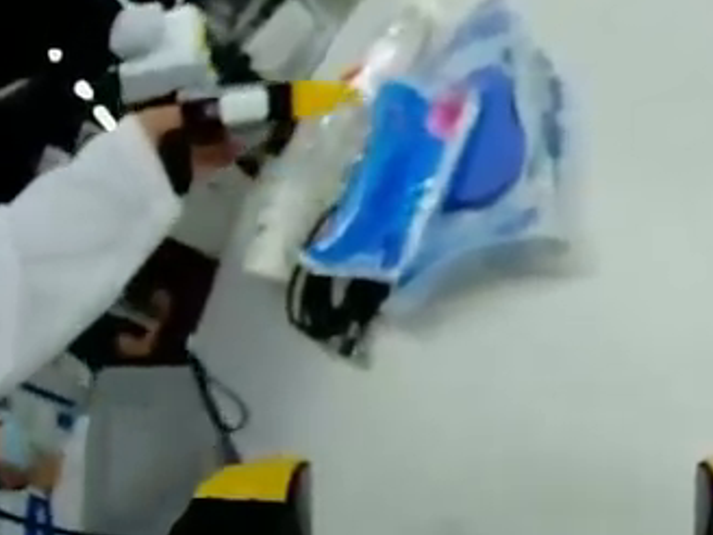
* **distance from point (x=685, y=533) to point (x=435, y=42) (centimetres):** 40.0
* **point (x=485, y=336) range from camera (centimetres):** 20.8
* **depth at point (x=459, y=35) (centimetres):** 29.7
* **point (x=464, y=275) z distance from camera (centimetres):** 23.5
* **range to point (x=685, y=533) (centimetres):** 10.2
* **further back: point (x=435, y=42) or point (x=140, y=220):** point (x=435, y=42)
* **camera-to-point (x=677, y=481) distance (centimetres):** 11.2
